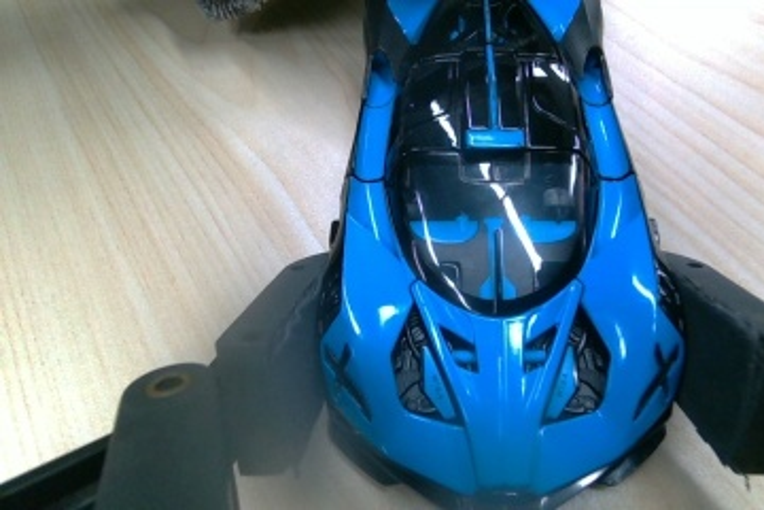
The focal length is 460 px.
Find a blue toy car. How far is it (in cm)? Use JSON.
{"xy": [501, 347], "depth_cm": 8.0}
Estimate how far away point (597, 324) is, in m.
0.082
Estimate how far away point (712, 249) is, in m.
0.118
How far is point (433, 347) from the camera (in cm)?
8.1
